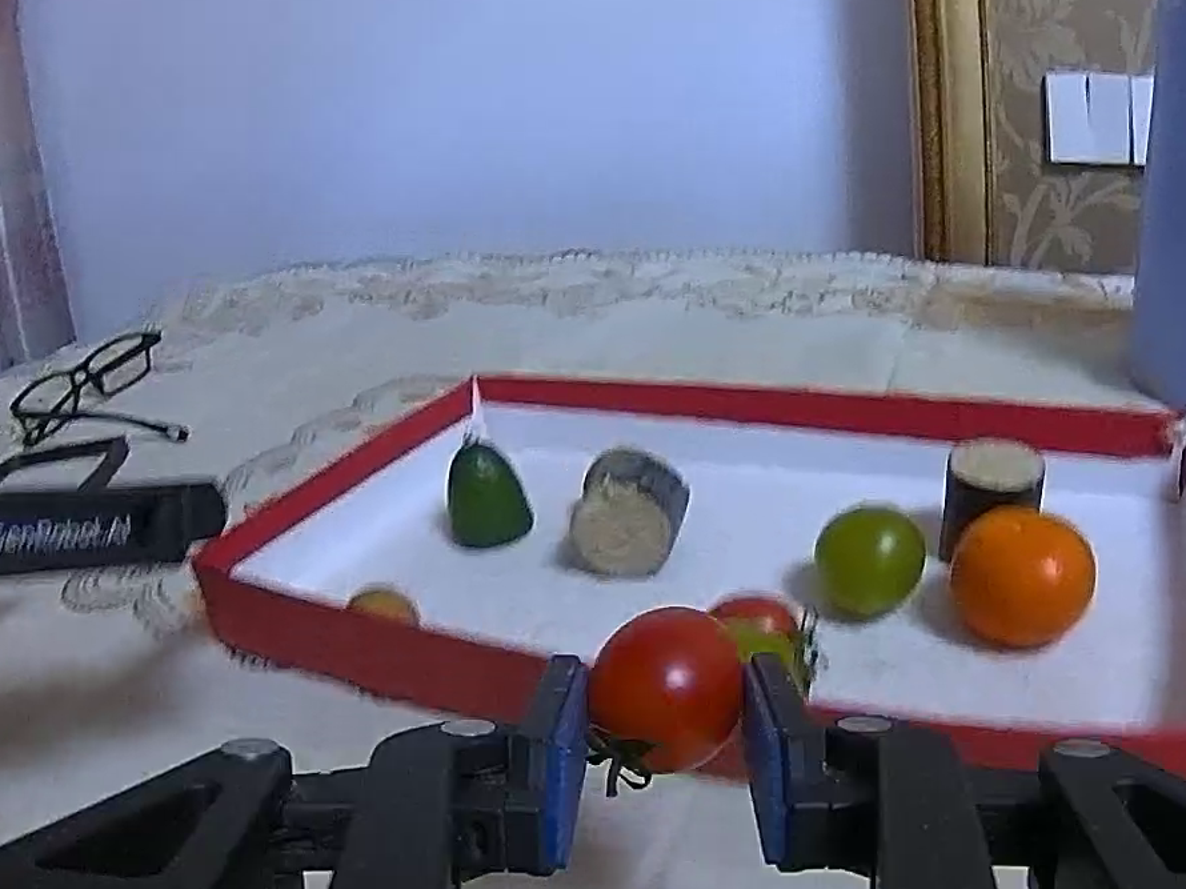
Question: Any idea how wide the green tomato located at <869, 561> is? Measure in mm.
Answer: 35 mm

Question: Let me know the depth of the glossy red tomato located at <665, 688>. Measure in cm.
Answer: 13.2 cm

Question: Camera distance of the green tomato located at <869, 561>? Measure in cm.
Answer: 29.5 cm

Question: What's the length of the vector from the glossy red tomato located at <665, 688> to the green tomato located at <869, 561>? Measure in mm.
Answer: 174 mm

